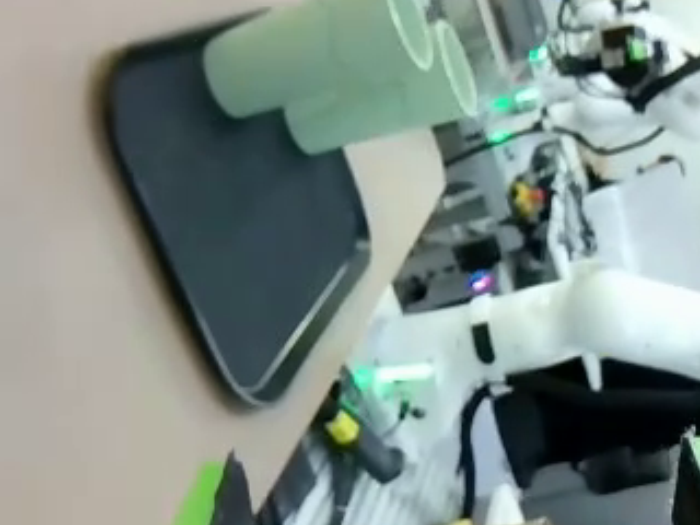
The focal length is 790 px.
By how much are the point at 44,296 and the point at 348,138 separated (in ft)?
1.19

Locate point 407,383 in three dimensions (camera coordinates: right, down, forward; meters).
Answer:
(0.076, 0.164, 1.061)

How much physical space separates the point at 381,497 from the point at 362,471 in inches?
2.93

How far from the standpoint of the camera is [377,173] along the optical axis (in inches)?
35.48

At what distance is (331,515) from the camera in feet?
2.97

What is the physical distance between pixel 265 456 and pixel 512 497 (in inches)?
36.13

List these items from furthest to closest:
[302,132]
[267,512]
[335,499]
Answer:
1. [335,499]
2. [267,512]
3. [302,132]

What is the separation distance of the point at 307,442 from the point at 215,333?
0.41m

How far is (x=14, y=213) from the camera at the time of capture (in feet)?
1.26

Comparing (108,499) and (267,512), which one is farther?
(267,512)

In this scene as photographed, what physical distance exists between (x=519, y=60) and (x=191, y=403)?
204.7cm

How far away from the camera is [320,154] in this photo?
756 millimetres

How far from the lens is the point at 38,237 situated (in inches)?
15.64

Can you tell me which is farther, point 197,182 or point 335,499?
point 335,499

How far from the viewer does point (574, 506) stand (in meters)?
3.66

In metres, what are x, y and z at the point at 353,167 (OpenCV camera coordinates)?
(0.003, -0.100, 0.837)

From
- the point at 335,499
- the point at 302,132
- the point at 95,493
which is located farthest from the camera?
the point at 335,499

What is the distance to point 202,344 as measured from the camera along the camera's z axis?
513 mm

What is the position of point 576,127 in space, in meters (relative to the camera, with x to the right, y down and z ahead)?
(0.714, -0.420, 2.417)

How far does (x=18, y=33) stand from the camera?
0.41 metres

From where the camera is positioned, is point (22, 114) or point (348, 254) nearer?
point (22, 114)

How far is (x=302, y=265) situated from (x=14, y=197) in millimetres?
314

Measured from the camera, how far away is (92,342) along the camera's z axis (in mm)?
418
